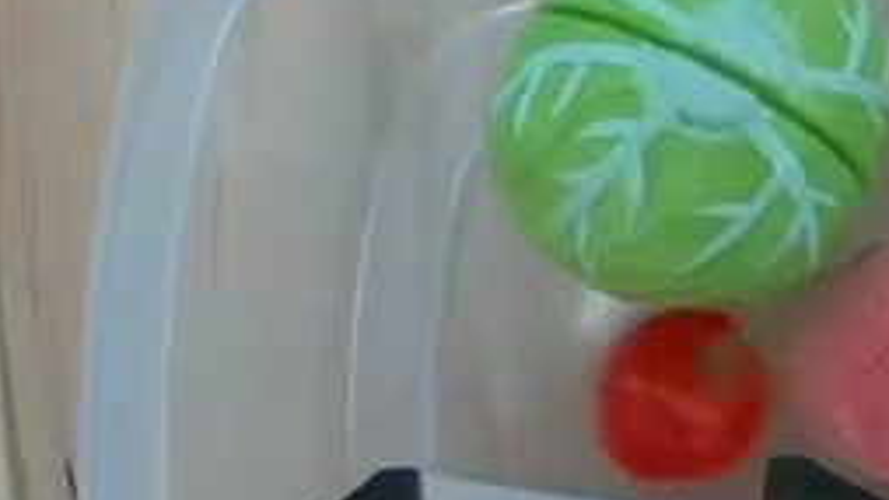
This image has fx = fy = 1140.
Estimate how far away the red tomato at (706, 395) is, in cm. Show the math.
True size ~ 2.4 cm
Edges: (596, 395), (768, 395)
Size in pixels = 768 - 596 = 172 px
Distance = focal length * true size / size in pixels = 1140 * 2.4 / 172 = 15.9 cm
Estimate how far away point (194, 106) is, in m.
0.15
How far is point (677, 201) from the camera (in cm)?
13.1
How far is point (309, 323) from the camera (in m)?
0.19
